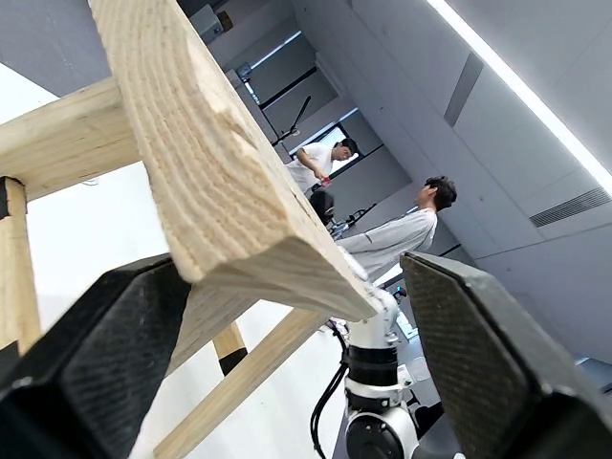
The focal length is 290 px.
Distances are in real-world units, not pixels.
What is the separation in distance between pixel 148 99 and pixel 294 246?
0.055m

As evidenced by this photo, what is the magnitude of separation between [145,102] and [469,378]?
0.109 metres

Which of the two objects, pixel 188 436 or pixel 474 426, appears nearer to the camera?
pixel 474 426

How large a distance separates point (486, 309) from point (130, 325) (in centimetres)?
7.9

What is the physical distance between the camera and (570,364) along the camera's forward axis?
63 millimetres

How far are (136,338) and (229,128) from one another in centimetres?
5.1

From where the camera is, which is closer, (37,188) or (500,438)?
(500,438)

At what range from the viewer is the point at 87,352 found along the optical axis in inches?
1.97

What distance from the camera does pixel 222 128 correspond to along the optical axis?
67mm

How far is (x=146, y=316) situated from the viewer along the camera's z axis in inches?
2.63

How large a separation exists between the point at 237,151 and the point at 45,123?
0.117m

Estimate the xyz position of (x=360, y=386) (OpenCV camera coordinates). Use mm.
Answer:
(65, 169, 345)

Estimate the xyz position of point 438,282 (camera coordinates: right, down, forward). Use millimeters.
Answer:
(36, 10, 78)

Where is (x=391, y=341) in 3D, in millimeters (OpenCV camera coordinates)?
(106, 120, 356)

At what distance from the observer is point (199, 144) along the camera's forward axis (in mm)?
68

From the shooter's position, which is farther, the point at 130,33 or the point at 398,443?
the point at 398,443

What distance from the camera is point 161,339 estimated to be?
0.073m

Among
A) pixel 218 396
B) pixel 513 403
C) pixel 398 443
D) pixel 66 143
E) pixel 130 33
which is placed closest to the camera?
pixel 513 403

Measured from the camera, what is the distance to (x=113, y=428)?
2.17 inches

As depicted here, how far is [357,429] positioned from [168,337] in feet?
1.059

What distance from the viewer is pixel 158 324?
7.2cm

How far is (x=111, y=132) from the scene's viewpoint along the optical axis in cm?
10.8

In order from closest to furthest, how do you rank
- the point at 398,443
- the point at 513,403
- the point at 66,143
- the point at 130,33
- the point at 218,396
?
the point at 513,403 → the point at 130,33 → the point at 66,143 → the point at 218,396 → the point at 398,443
